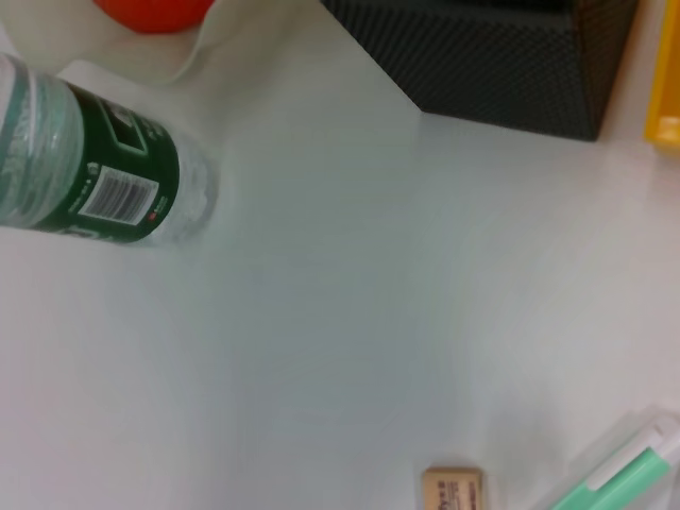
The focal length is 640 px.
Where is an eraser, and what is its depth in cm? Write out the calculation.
Pixel: (454, 492)
Opposite edges: (421, 488), (482, 488)
Size in the image = 482 - 421 = 61 px
Actual size ≈ 2.2 cm
Depth = focal length × actual size / size in the image = 640 × 2.2 / 61 = 23.1 cm
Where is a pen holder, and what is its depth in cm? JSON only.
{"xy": [489, 54], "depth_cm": 17.8}
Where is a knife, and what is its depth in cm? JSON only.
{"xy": [615, 481], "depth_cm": 21.1}
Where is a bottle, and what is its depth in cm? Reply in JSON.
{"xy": [97, 171], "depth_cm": 23.9}
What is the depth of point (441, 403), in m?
0.248
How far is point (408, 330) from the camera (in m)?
0.257
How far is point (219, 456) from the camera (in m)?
0.287
